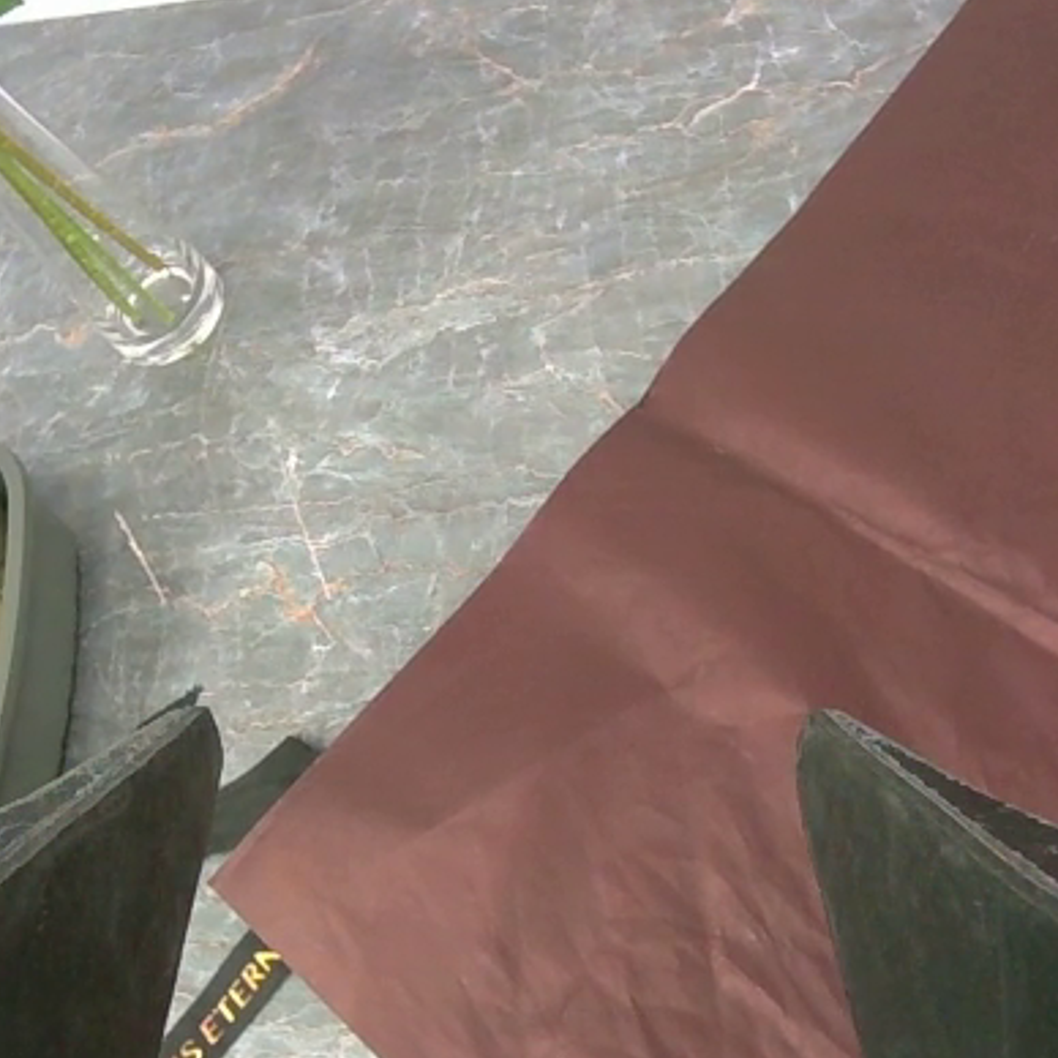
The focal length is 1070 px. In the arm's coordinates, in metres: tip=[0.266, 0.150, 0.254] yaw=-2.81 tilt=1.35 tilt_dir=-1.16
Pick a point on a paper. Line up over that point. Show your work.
Paper: pixel (1010, 475)
Going straight down, the gripper lands at: (763, 956)
Gap right in the image ≈ 0.108 m
Gap up in the image ≈ 0.161 m
Image right, in the arm's axes = (cos(yaw), sin(yaw)) = (cos(-2.81), sin(-2.81)) = (-0.946, -0.326)
Image up, in the arm's axes = (-sin(yaw), cos(yaw)) = (0.326, -0.946)
Move = gap right × image right + gap up × image up = 0.108 × (-0.946, -0.326) + 0.161 × (0.326, -0.946) = (-0.050, -0.188) m
New position = tip + move = (0.266, 0.150) + (-0.050, -0.188) = (0.216, -0.038) m
Distance to move = √((-0.050)² + (-0.188)²) = 0.195 m
Lined up already (within 0.02 m)? 0.195 ≥ 0.02, so no
